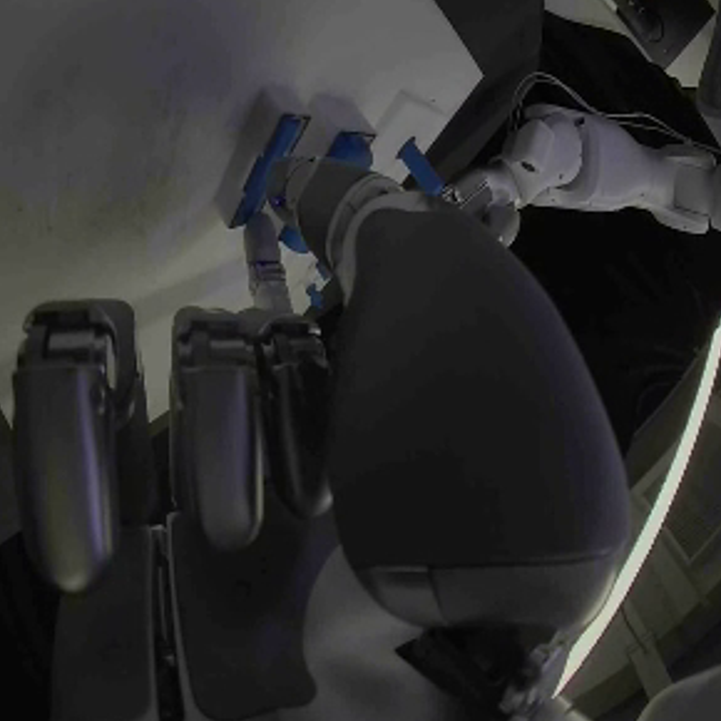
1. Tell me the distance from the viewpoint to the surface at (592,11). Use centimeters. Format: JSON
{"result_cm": 89.3}
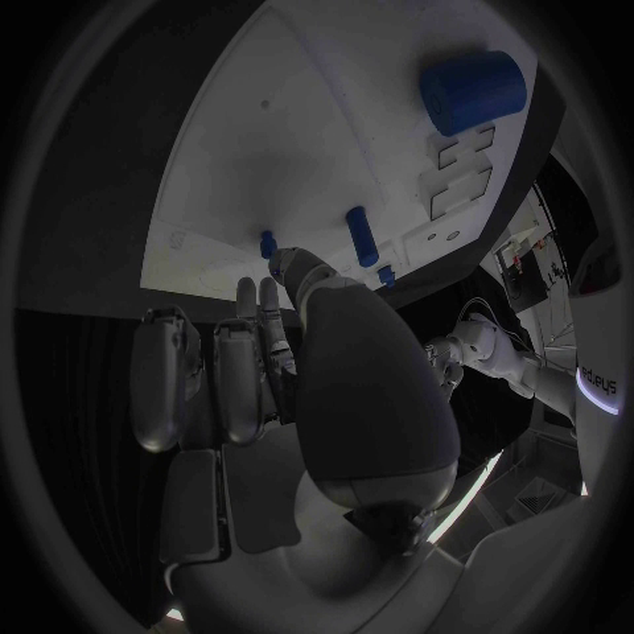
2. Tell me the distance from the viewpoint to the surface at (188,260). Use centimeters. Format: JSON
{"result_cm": 14.0}
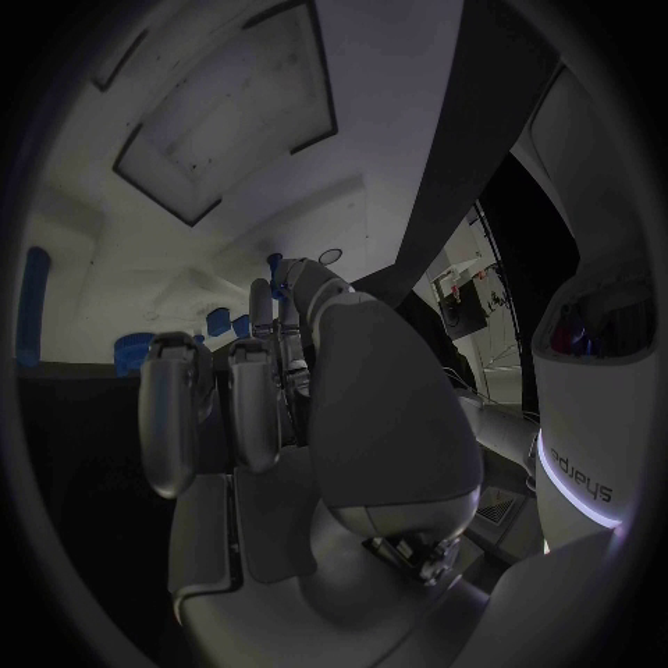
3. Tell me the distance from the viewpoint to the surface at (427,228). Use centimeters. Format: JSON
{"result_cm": 18.9}
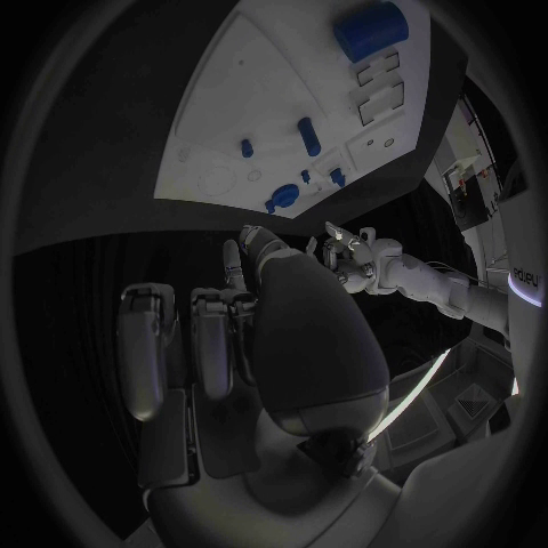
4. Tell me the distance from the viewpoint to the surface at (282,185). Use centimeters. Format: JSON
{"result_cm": 28.8}
